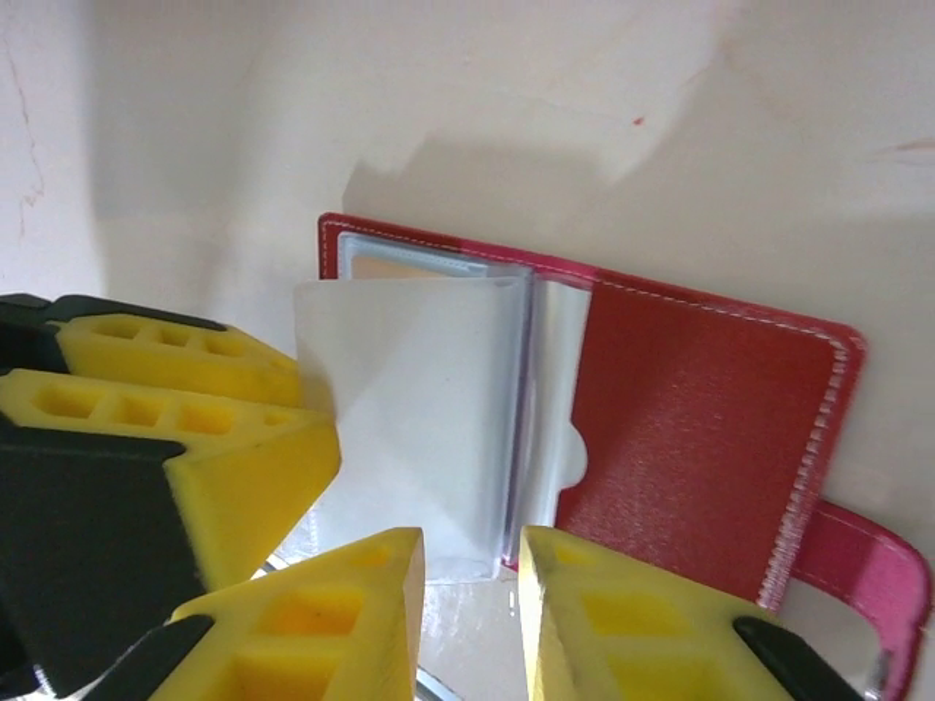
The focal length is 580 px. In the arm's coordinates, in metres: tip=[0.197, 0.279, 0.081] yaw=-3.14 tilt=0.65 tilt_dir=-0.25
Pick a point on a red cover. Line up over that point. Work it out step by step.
Red cover: pixel (712, 400)
Going straight down, the gripper lands at: (625, 423)
Gap right in the picture ≈ 0.020 m
Gap up in the picture ≈ 0.012 m
Picture right, in the arm's axes = (cos(yaw), sin(yaw)) = (cos(-3.14), sin(-3.14)) = (-1.000, -0.002)
Picture up, in the arm's axes = (-sin(yaw), cos(yaw)) = (0.002, -1.000)
Move = gap right · picture right + gap up · picture up = 0.020 · (-1.000, -0.002) + 0.012 · (0.002, -1.000) = (-0.020, -0.012) m
Target = tip + move = (0.197, 0.279) + (-0.020, -0.012) = (0.177, 0.267) m
Distance to move = √((-0.020)² + (-0.012)²) = 0.023 m
Lined up before the move (within 0.02 m)? 0.023 ≥ 0.02, so no
